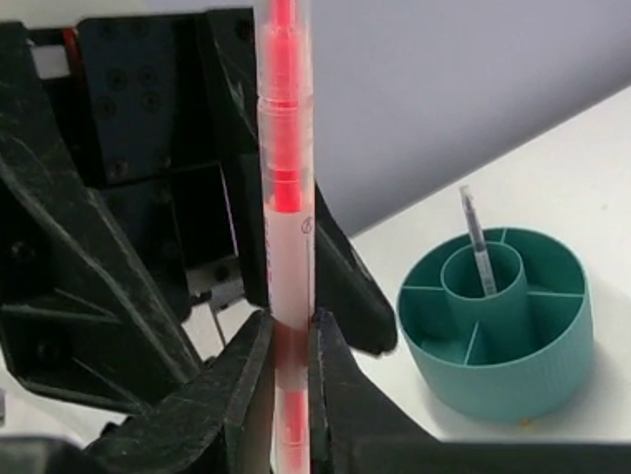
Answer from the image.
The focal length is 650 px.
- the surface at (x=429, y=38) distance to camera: 0.743 m
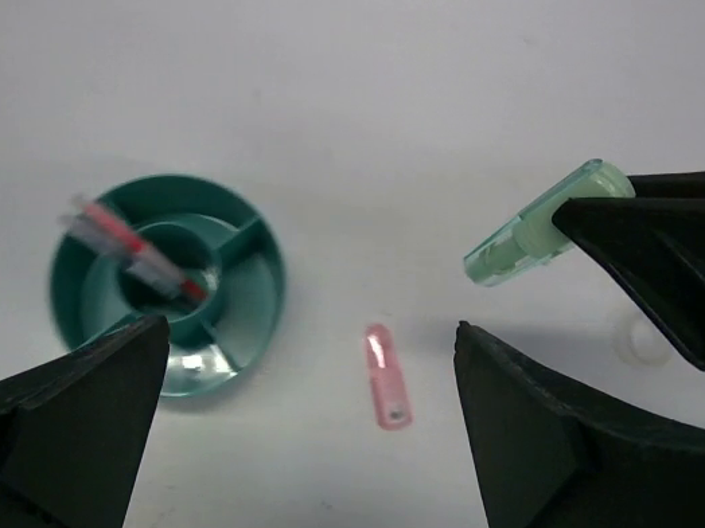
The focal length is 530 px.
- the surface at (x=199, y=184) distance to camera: 0.359 m
